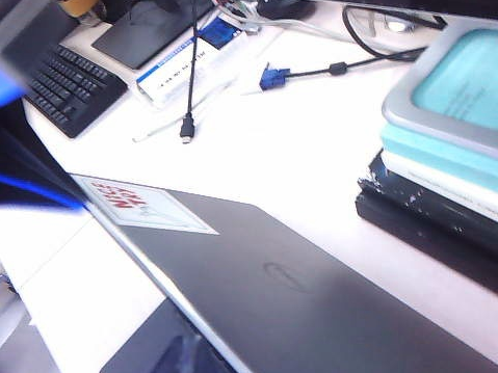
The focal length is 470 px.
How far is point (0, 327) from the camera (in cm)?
169.7
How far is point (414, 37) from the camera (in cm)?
60.7
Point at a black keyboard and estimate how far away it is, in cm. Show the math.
Position in the image: (70, 89)
Edges: (46, 116), (95, 63)
Span in pixels = sqrt((95 - 46)^2 + (116 - 63)^2) = 72 px
Actual span: about 13.0 cm
Distance from the camera = focal length * actual span / span in pixels = 470 * 13.0 / 72 = 84.9 cm
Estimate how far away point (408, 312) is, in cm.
37.6
